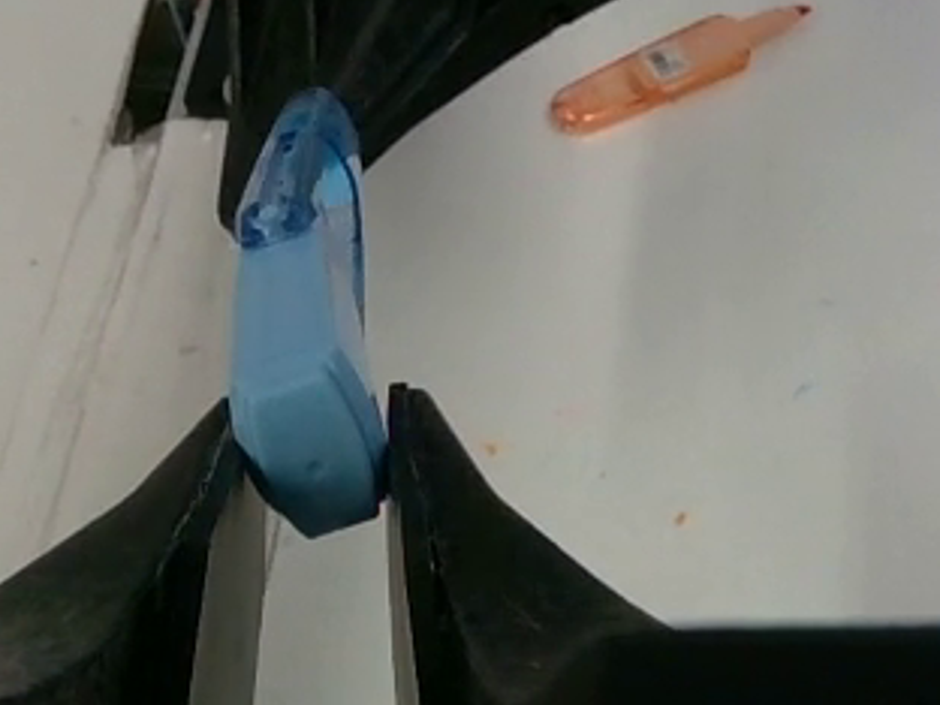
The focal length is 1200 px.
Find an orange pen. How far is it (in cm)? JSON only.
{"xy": [703, 55], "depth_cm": 48.5}
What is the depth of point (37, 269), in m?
0.513
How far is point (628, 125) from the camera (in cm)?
49.1
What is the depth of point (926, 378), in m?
0.420
